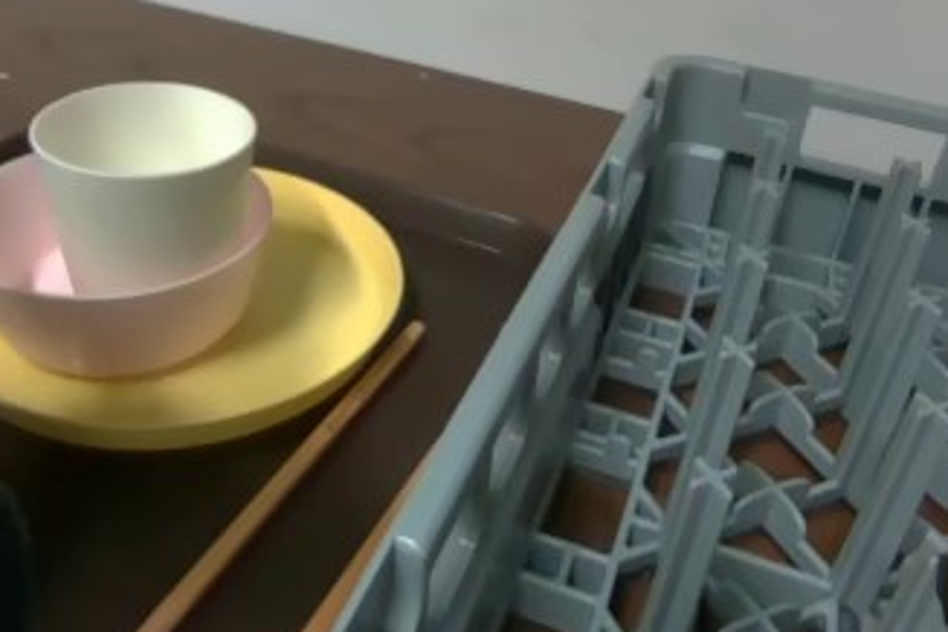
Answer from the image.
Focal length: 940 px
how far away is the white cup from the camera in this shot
355 millimetres or so.
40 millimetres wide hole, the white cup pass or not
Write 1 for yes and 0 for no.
0
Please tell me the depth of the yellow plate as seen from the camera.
Estimated at 377 millimetres.
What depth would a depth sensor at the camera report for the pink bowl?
Depth: 328 millimetres.
